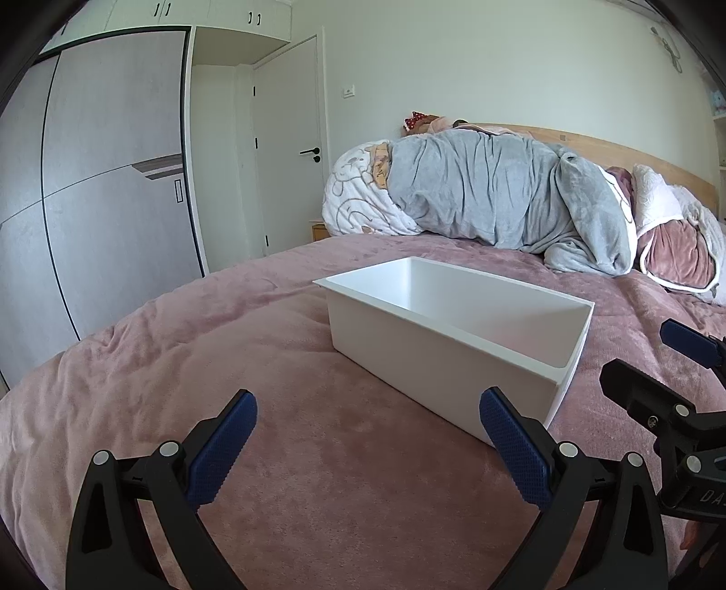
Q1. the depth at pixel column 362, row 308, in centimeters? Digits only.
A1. 28.2

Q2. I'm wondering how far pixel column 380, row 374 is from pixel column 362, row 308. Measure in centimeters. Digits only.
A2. 7.8

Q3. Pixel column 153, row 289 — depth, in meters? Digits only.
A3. 1.247

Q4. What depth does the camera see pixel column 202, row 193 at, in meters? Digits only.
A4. 1.834

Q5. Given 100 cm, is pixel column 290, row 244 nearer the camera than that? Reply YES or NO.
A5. NO.

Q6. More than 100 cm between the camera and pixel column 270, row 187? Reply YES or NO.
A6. YES.

